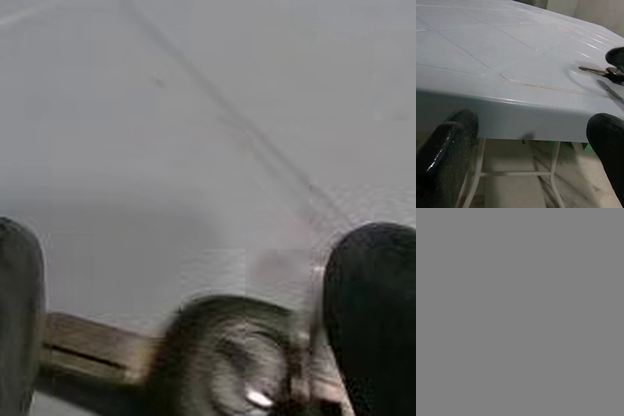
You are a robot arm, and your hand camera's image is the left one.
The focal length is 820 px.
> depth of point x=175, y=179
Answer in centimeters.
15.3 cm
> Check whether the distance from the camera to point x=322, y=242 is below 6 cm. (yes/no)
no
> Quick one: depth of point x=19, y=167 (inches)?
5.8 in
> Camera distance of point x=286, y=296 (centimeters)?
13.7 cm
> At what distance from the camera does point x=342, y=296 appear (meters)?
0.101 m
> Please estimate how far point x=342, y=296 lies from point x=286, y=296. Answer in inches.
1.4 in
